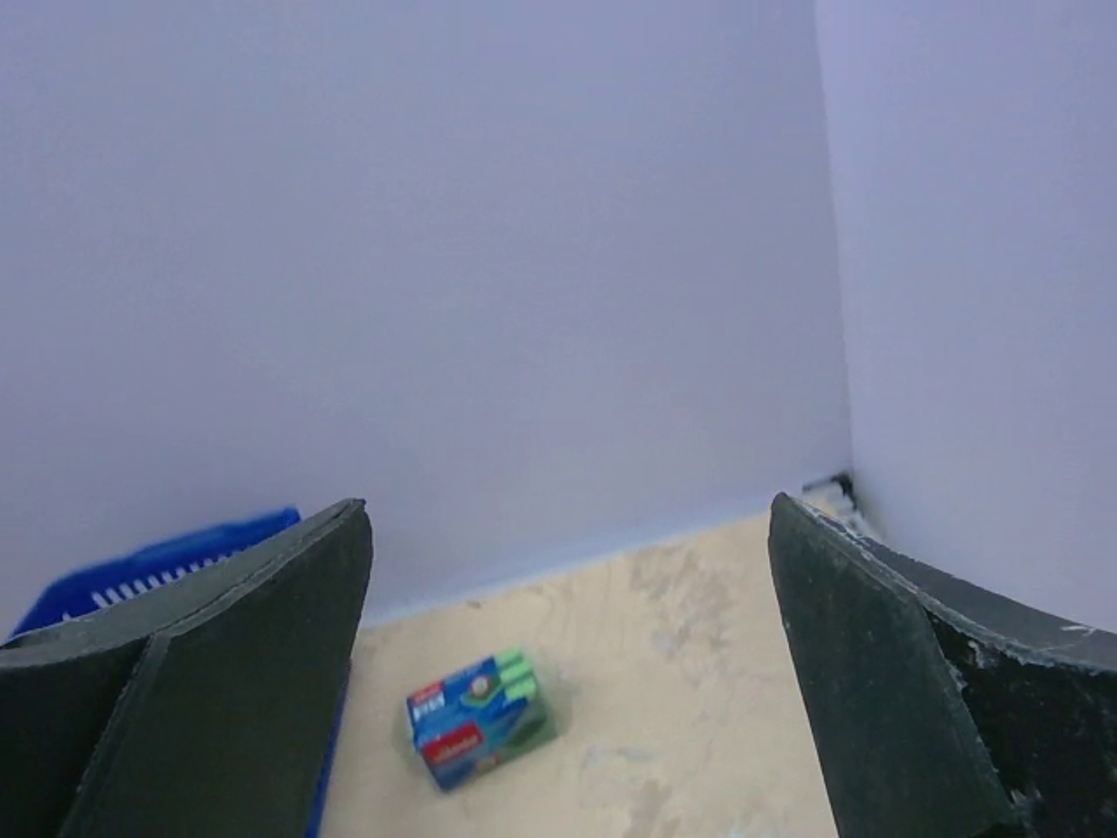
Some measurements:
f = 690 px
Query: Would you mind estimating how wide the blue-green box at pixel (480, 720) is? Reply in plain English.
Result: The width across the blue-green box at pixel (480, 720) works out to 11.9cm.
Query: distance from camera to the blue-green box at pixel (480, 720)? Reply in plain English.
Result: Looking through the camera, the blue-green box at pixel (480, 720) is about 59.7cm away.
